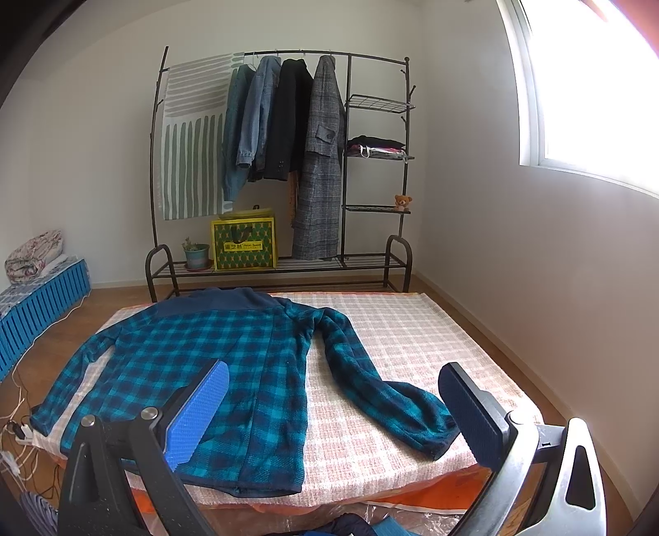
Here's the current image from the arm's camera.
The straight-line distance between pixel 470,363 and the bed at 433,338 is 0.131 meters.
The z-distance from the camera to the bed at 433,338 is 0.635 meters.
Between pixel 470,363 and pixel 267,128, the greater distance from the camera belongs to pixel 267,128.
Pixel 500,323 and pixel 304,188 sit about 1.140 meters from each other.
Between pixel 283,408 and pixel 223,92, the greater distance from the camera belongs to pixel 223,92.
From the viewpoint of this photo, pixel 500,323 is 1.062 meters away.
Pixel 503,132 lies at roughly 0.876 meters from the camera.
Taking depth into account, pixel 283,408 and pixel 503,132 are 1.429 meters apart.
